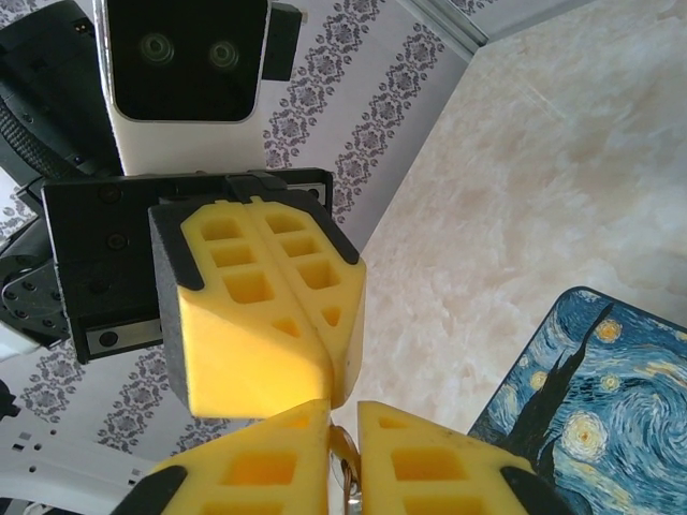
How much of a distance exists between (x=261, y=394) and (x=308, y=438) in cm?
2.7

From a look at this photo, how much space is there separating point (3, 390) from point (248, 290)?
1.349ft

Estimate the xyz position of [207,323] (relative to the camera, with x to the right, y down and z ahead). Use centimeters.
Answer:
(-3.0, 1.4, 9.3)

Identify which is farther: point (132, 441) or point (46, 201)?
point (132, 441)

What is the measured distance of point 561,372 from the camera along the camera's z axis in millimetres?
231

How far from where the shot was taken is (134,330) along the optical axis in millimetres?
151

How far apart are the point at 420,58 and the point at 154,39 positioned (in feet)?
2.37

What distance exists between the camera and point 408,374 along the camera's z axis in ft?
1.53

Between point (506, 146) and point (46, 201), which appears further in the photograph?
point (506, 146)

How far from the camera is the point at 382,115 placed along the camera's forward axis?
0.75 metres

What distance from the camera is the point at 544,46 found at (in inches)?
21.21

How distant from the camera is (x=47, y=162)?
18.3 cm

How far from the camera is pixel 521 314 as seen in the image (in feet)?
1.22

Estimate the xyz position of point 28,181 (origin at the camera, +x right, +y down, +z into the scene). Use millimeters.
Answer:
(-147, -37, 194)

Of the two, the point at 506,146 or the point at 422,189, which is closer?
the point at 506,146

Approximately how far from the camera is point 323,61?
70.1cm

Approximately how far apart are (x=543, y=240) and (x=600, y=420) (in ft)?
0.72

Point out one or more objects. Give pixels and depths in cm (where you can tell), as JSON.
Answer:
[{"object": "box", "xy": [601, 397], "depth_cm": 20.7}, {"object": "key", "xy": [346, 472]}]
